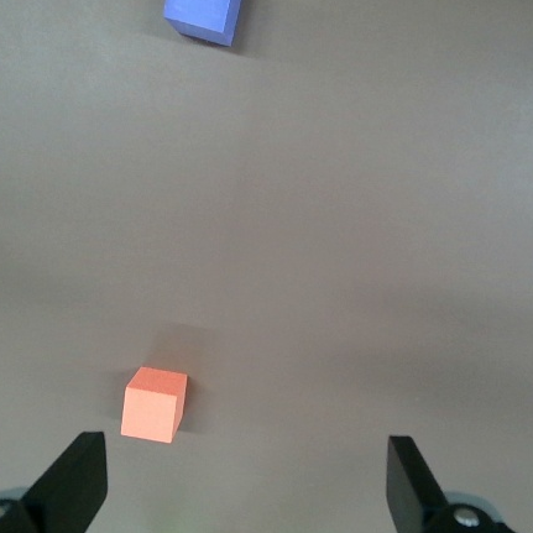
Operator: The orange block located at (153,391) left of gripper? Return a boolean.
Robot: true
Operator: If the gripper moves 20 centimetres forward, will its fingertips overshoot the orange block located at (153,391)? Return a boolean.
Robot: false
